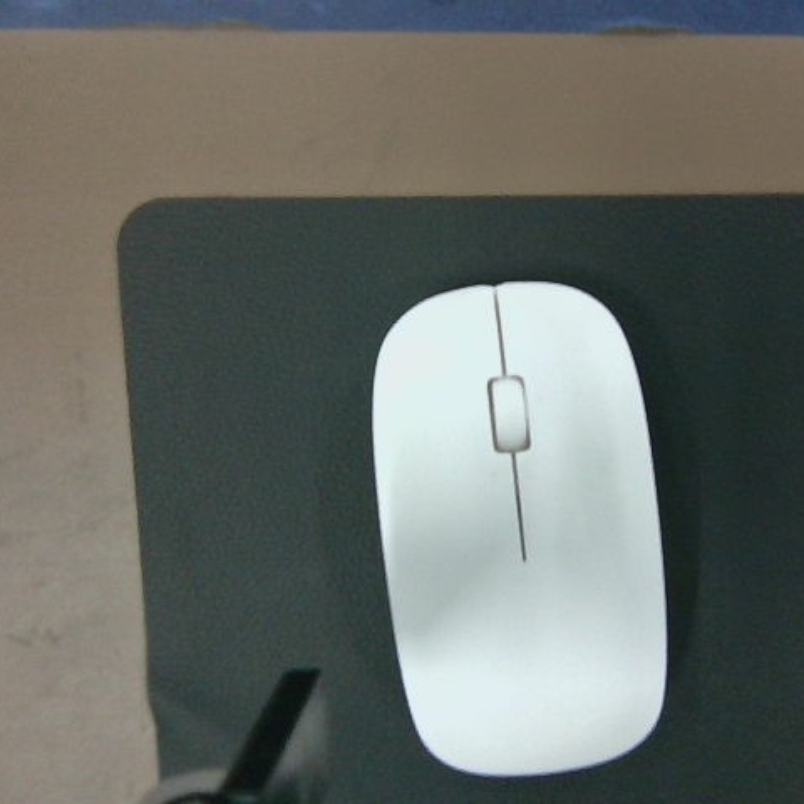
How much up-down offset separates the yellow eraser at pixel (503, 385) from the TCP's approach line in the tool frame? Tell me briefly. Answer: I don't see a yellow eraser.
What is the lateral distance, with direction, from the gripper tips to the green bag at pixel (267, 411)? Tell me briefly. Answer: This photo doesn't show any green bag.
Locate the mouse and estimate the distance from the camera (centimetres). Answer: (516, 520), 16.0 cm
